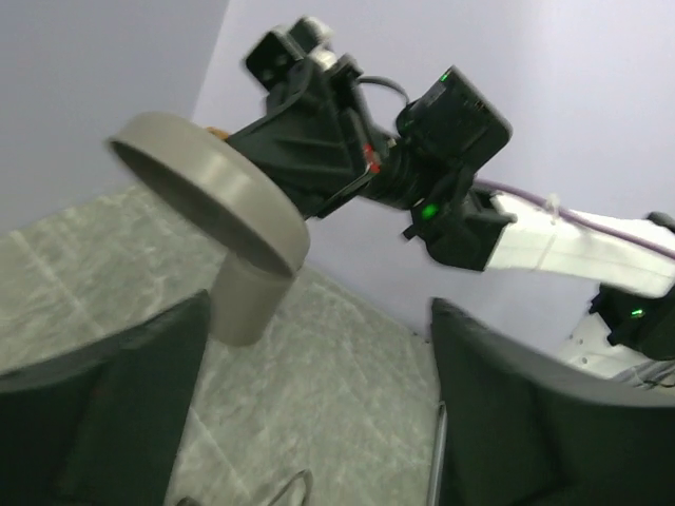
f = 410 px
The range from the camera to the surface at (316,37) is 315 mm.
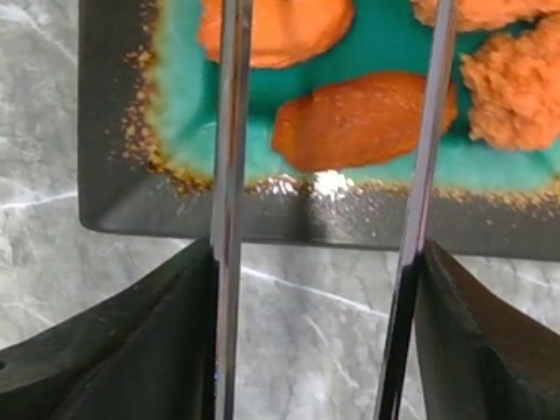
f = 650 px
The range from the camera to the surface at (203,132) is 234 mm.
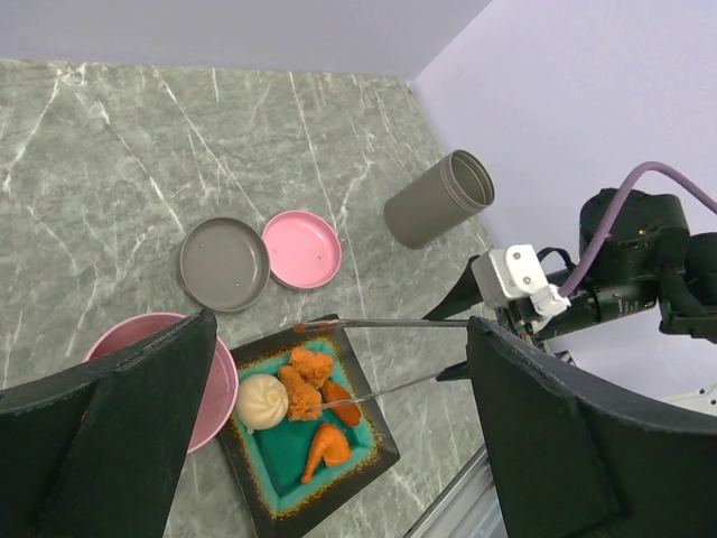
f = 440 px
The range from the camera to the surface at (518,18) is 836 mm.
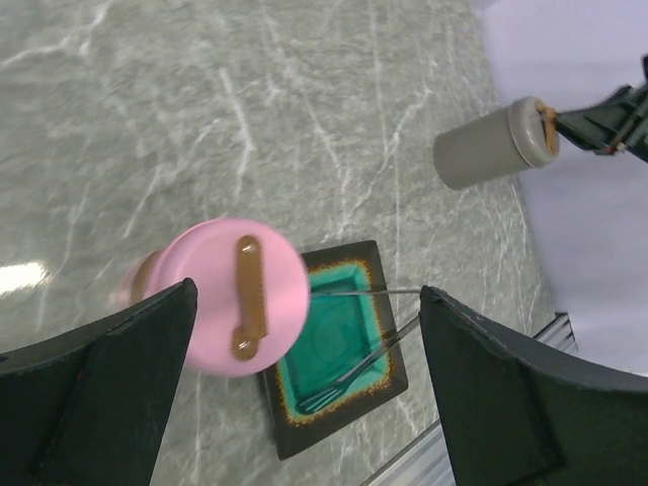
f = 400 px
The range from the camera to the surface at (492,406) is 85 mm.
